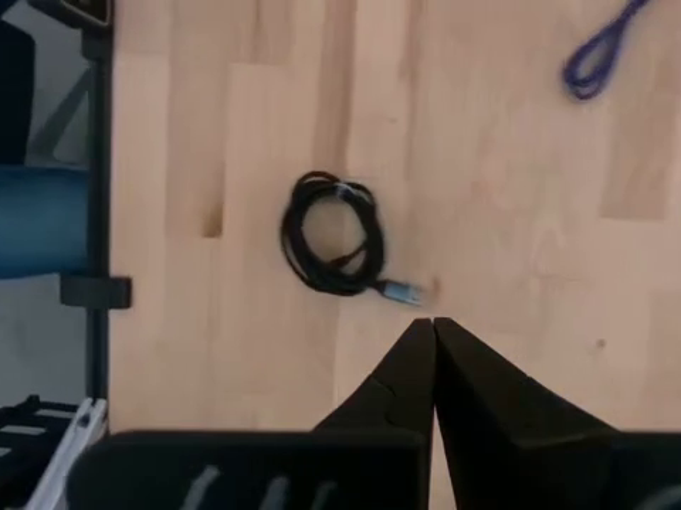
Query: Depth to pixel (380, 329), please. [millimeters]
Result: approx. 347 mm
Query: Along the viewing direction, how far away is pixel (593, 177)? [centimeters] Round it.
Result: approx. 31 cm
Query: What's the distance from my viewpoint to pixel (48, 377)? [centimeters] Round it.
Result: approx. 125 cm
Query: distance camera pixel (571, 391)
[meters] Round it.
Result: approx. 0.32 m
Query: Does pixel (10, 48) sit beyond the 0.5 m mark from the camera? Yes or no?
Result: yes
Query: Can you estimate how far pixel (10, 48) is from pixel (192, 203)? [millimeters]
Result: approx. 575 mm
